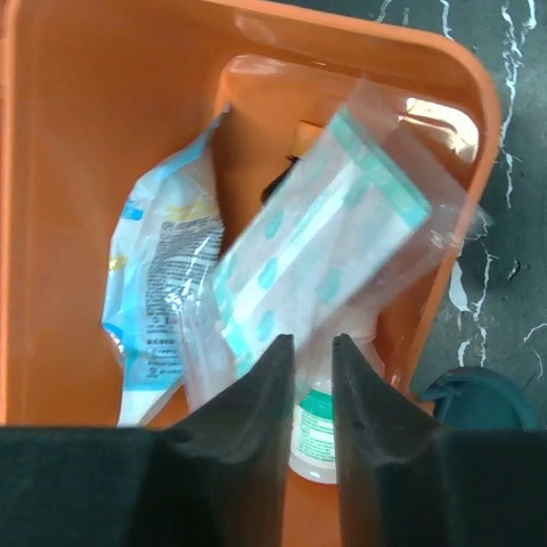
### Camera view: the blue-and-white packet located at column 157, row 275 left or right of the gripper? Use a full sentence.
Aligning the TCP with the blue-and-white packet located at column 157, row 275 requires a shift to the left.

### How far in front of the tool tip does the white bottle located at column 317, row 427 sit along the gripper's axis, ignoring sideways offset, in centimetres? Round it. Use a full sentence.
Ignoring sideways offset, the white bottle located at column 317, row 427 is ahead of the fingertips along the gripper's axis by 2cm.

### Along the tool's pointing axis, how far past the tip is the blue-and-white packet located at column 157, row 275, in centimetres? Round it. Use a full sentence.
The approach depth from the fingertips to the blue-and-white packet located at column 157, row 275 is about 8cm.

